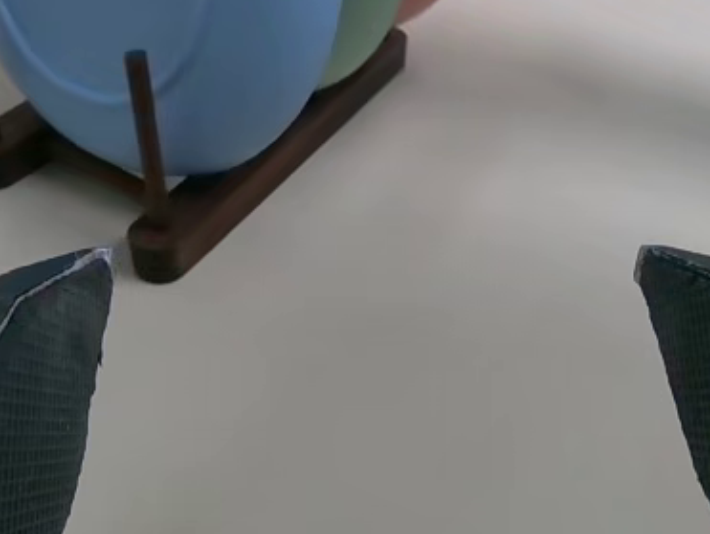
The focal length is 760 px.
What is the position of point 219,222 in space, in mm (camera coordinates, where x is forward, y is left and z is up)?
(288, 52, 17)

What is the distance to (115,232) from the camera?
30.2cm

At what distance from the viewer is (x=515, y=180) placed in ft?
1.10

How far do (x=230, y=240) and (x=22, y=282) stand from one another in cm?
21.8

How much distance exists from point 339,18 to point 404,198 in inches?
3.30

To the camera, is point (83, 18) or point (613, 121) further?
point (613, 121)

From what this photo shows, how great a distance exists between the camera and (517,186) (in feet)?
1.09

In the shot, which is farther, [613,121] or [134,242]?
[613,121]

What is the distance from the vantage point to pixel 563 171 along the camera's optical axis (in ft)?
1.12

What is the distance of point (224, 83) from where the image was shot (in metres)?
0.25

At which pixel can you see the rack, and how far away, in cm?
(247,186), 29.9 cm

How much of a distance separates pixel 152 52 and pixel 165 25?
1.1 cm

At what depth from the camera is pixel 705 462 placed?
0.09 m

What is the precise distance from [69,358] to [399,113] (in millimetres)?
301

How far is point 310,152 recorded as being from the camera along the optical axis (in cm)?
33.8

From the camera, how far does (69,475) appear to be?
0.276 ft

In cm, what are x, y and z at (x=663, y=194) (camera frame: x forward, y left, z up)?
(33.4, -13.3, 3.2)
